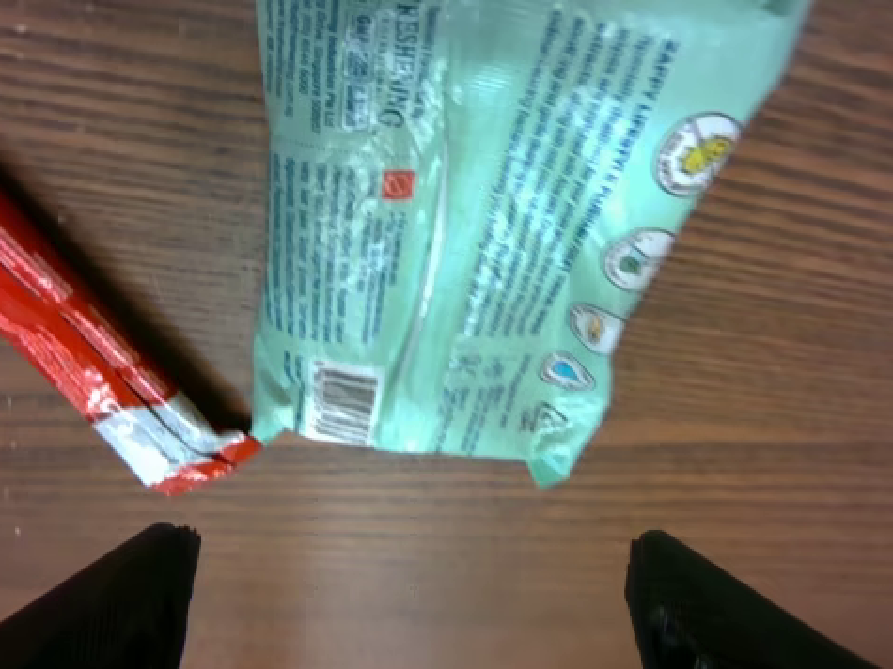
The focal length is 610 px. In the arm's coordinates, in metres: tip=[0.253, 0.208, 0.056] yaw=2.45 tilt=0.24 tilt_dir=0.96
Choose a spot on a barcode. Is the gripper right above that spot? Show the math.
Barcode: at (341, 416)
Going straight down, the gripper lands at: (410, 376)
Offset right in the image ≈ -0.016 m
Offset up in the image ≈ -0.014 m
Image right, in the arm's axes = (cos(yaw), sin(yaw)) = (cos(2.45), sin(2.45)) = (-0.770, 0.638)
Image up, in the arm's axes = (-sin(yaw), cos(yaw)) = (-0.638, -0.770)
Move = offset right × image right + offset up × image up = -0.016 × (-0.770, 0.638) + (-0.014) × (-0.638, -0.770) = (0.021, 0.001) m
Goal = tip + move = (0.253, 0.208) + (0.021, 0.001) = (0.274, 0.209) m
Length of the move = √(0.021² + 0.001²) = 0.021 m
Lined up (within 0.02 m)? 0.021 ≥ 0.02, so no
